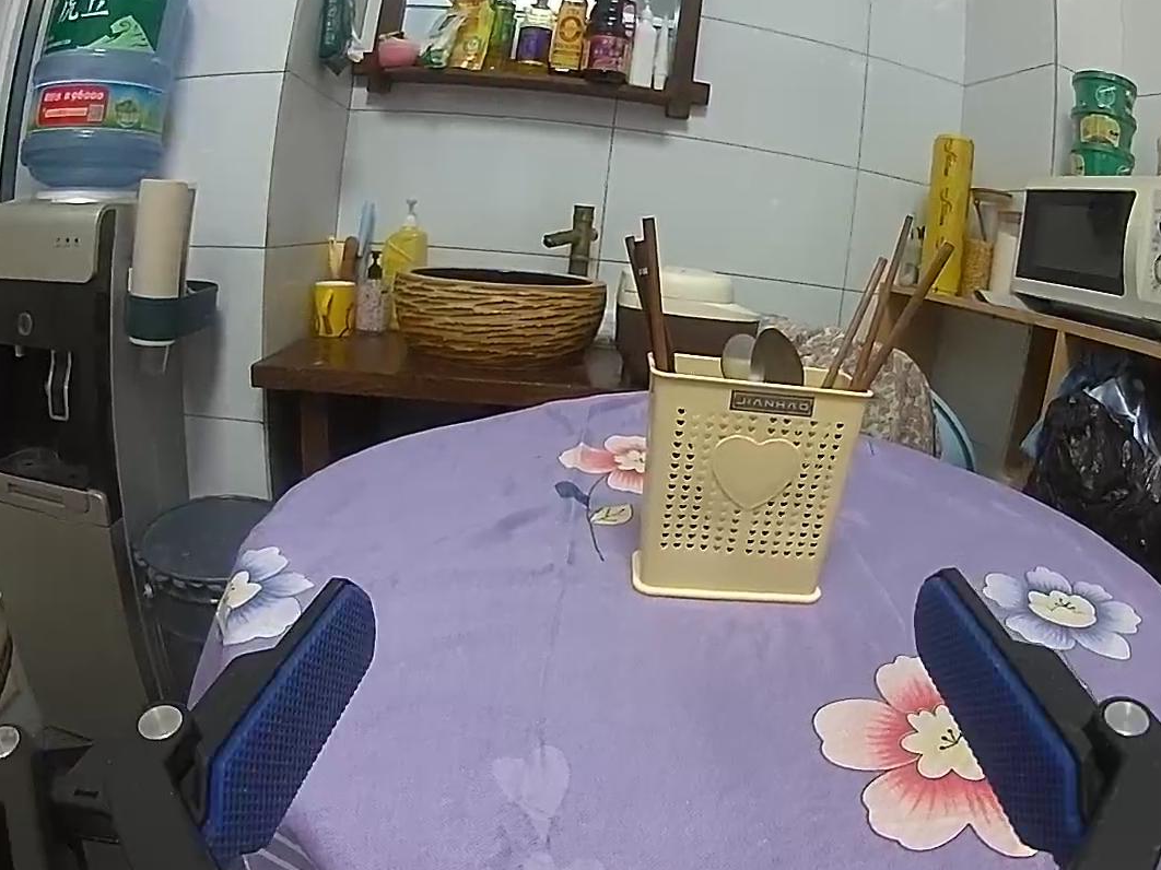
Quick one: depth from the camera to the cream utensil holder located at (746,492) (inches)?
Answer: 16.7
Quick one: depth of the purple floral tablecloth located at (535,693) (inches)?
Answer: 12.8
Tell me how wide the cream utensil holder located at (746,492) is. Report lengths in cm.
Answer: 13.1
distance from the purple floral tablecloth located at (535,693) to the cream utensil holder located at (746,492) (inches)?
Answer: 7.3
